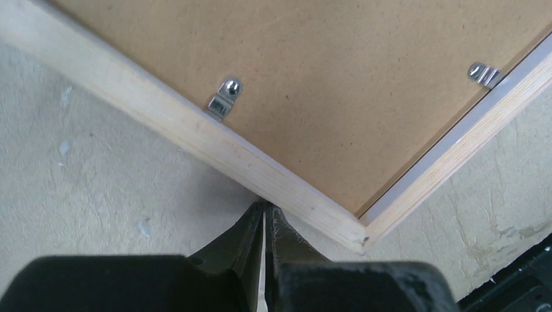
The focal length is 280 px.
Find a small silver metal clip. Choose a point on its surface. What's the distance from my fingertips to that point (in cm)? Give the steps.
Where the fingertips would meet: pixel (265, 206), depth ~ 14.8 cm
Small silver metal clip: pixel (219, 106), depth ~ 12.1 cm
Forward = object depth - fingertip depth = 12.1 - 14.8 = -2.7 cm
Right of the fingertips ~ -1.8 cm
Down from the fingertips ~ -4.7 cm
Total distance = sqrt(forward**2 + right**2 + down**2) = sqrt((-2.7)**2 + (-1.8)**2 + (-4.7)**2) = 5.7 cm
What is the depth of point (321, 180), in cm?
14.7
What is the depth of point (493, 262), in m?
0.21
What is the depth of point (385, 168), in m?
0.15
